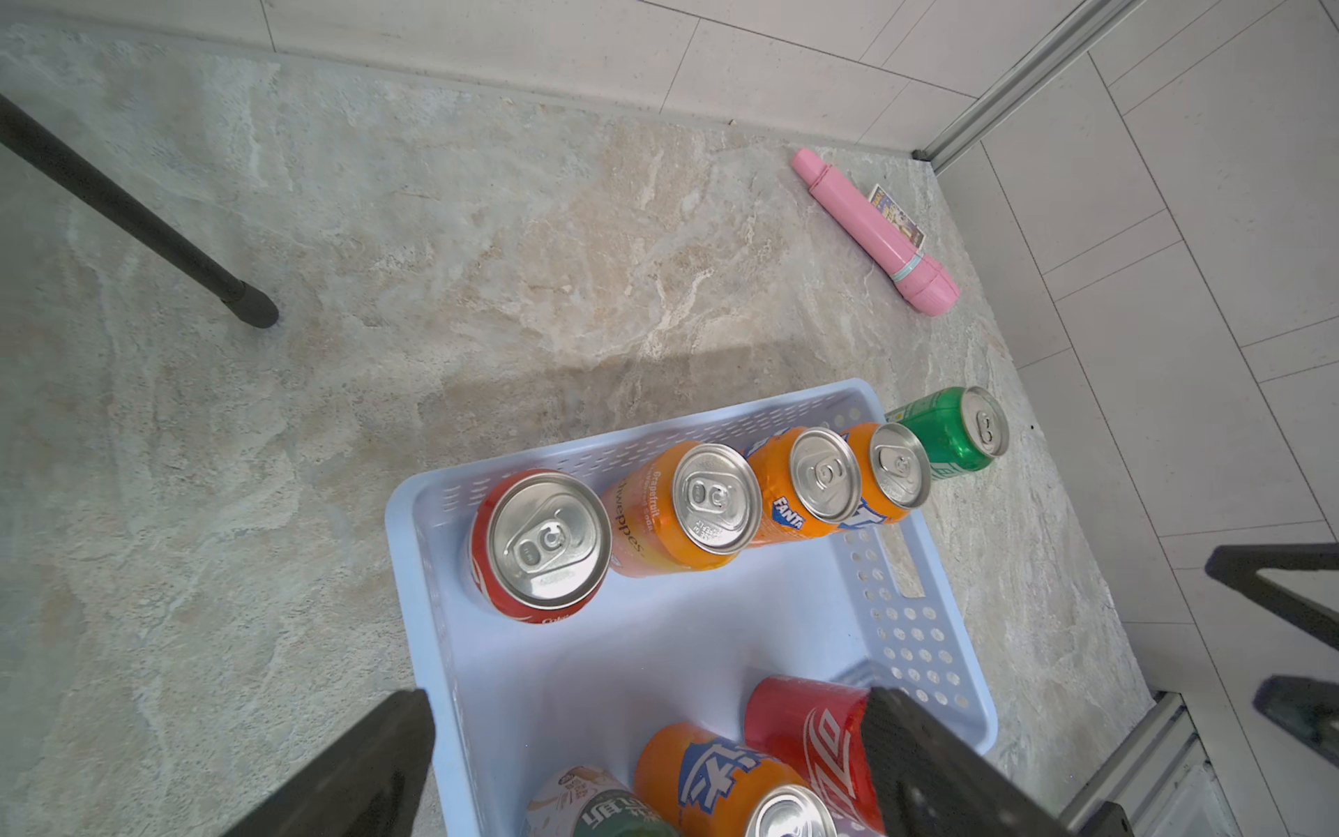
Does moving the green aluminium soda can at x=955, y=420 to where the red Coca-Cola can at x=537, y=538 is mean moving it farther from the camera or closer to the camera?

closer

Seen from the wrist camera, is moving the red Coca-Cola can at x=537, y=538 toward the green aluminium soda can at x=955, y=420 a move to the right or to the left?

right

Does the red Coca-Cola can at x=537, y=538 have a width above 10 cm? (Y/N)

N

